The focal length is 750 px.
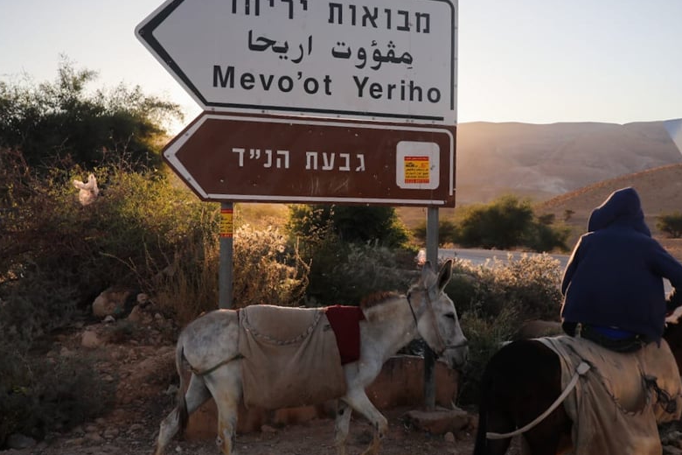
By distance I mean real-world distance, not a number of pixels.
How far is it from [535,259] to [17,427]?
24.1 ft

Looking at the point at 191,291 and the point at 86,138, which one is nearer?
the point at 191,291

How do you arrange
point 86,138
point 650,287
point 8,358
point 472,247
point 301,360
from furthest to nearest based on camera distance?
point 472,247
point 86,138
point 8,358
point 301,360
point 650,287

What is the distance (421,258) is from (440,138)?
1422 millimetres

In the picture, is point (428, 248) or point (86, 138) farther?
point (86, 138)

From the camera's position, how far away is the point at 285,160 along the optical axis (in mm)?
6673

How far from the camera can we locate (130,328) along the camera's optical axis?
8083 mm

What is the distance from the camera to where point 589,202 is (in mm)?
66262

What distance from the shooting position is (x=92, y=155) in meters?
29.0

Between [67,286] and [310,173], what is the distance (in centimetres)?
395

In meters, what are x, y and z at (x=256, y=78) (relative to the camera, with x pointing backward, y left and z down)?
(-6.67, 0.74, -1.32)

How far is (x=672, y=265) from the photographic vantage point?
4.12m

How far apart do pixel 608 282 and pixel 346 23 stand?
150 inches

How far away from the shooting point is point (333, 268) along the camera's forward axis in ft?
30.5

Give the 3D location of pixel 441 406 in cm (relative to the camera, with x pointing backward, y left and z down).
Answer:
(-683, -93, 165)

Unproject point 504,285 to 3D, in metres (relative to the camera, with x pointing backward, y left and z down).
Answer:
(-10.10, -2.25, 0.79)

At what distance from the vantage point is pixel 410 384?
699cm

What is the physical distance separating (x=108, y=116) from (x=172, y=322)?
24.0 meters

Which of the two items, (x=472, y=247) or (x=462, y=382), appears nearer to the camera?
(x=462, y=382)

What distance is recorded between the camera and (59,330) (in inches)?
338

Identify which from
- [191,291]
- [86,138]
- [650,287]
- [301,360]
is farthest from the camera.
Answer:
[86,138]

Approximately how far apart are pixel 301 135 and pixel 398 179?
1002 millimetres

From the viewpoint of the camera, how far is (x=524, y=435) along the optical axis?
164 inches
